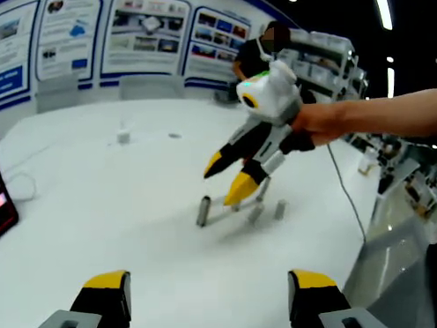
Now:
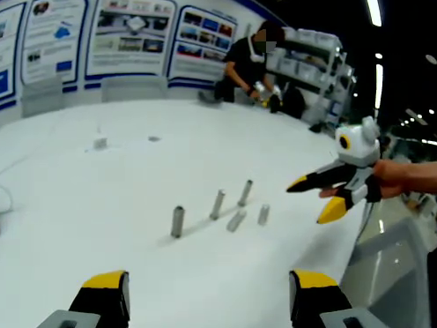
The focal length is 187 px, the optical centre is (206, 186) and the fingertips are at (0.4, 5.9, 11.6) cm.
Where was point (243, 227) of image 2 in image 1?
[261, 220]
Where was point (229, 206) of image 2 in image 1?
[248, 200]
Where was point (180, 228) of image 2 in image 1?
[205, 217]
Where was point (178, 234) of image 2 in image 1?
[203, 222]
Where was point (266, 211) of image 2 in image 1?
[282, 206]
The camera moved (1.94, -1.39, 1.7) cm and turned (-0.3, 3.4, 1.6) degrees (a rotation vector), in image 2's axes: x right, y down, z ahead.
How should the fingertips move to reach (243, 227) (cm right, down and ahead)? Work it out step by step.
Match in image 1: (261, 220)
Lens distortion: small
Corrected for the turn = (261, 220) rotated by (0.3, -3.4, -1.6) degrees = (250, 217)
Parallax in y = 217 - 227 = -10 px
Pixels from centre = 217 - 186 = 31 px
Depth = (focal length * move down - pixels from centre * move ahead) / parallax = (187 * (-1.39) - 31 * 1.7) / (-10) = (-259.93 - 52.7) / (-10) = -312.63 / (-10) = 31.3 cm
Right of the camera ~ 6.4 cm
Down from the camera ~ 7.1 cm
From the fingertips = (right, down, depth) - fingertips = (6.4, 7.1, 31.3) - (0.4, 5.9, 11.6) = (6.0, 1.2, 19.7) cm
Between the fingers? no
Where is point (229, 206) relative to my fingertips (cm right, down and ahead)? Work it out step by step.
Match in image 1: (248, 200)
Lens distortion: small
Corrected for the turn = (248, 200) rotated by (0.3, -3.4, -1.6) degrees = (237, 198)
Parallax in x = 237 - 229 = 8 px, too small to triangulate
Depth ~ 36.0 cm
Right of the camera ~ 4.5 cm
Down from the camera ~ 4.0 cm
From the fingertips = (right, down, depth) - fingertips = (4.5, 4.0, 36.0) - (0.4, 5.9, 11.6) = (4.1, -1.9, 24.4) cm
Between the fingers? no
